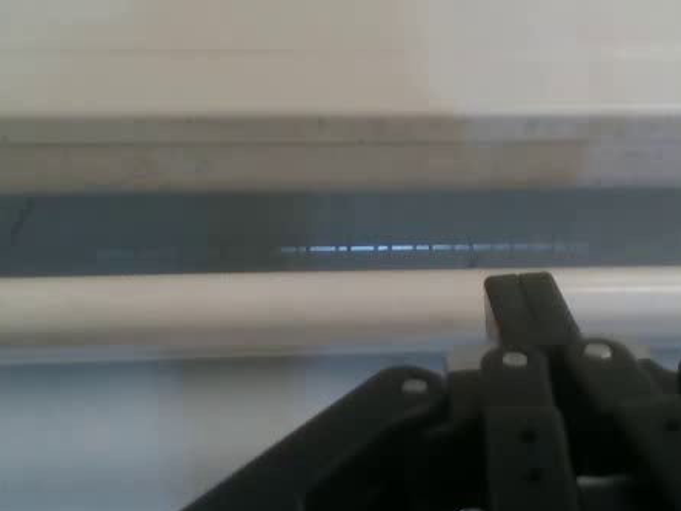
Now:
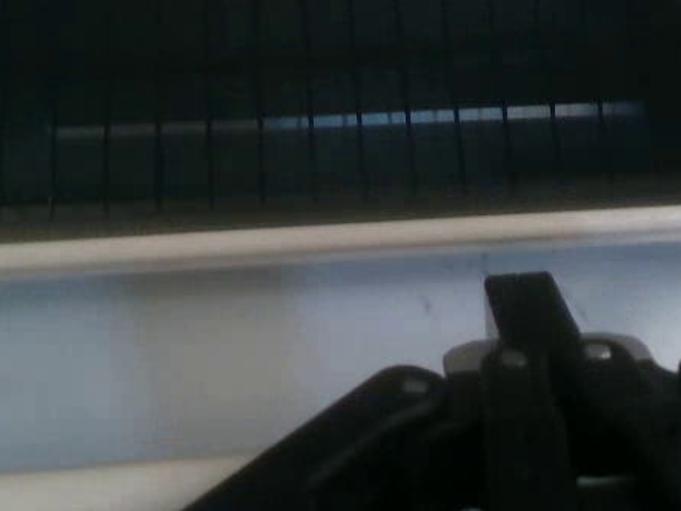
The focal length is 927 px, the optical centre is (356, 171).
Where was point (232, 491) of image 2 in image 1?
on the gripper
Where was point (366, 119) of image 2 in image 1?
[355, 252]
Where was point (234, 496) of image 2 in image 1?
on the gripper
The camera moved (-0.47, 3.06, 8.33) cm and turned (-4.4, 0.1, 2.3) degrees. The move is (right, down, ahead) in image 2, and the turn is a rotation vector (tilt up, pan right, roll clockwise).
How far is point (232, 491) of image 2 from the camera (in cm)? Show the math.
Match in image 1: it moves with the camera, so can't triangulate
Estimated depth ≈ 10.7 cm
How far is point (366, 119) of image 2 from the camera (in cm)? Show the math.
Match in image 1: (355, 252)
Lens distortion: small
Without the rotation = (355, 252) rotated by (4.4, -0.1, -2.3) degrees = (355, 181)
Parallax in y = 181 − 119 = 62 px
Pixels from centre = 181 − 171 = 10 px
Depth = (focal length × move down − pixels from centre × move ahead) ÷ parallax = (927 × 3.06 − 10 × 8.33) ÷ 62 = (2836.62 − 83.3) ÷ 62 = 2753.32 ÷ 62 = 44.4 cm
